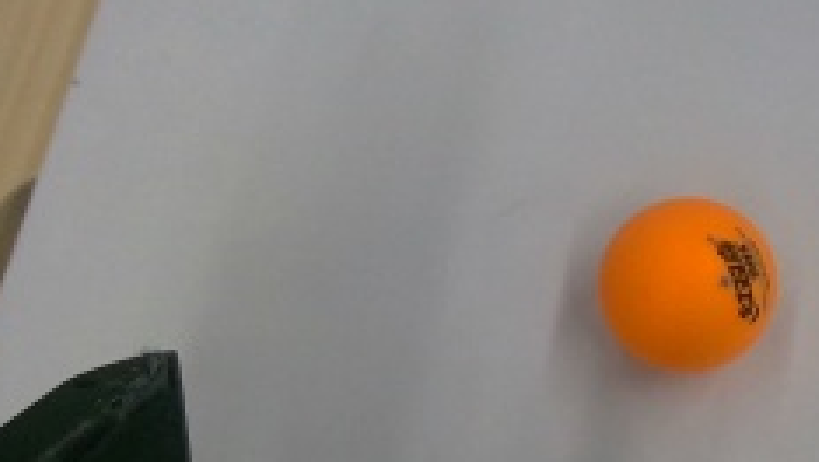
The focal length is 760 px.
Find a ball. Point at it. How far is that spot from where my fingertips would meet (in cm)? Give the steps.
Where the fingertips would meet: pixel (558, 379), depth ≈ 11.4 cm
Ball: pixel (691, 285), depth ≈ 15.9 cm
Ahead = object depth - fingertip depth = 15.9 - 11.4 = 4.5 cm
Right of the fingertips ≈ 3.2 cm
Down from the fingertips ≈ -1.7 cm
Straight-line distance = √(ahead² + right² + down²) = √(4.5² + 3.2² + (-1.7)²) = 5.8 cm
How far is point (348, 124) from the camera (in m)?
0.23
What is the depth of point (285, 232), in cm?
22.7
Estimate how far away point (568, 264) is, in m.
0.21
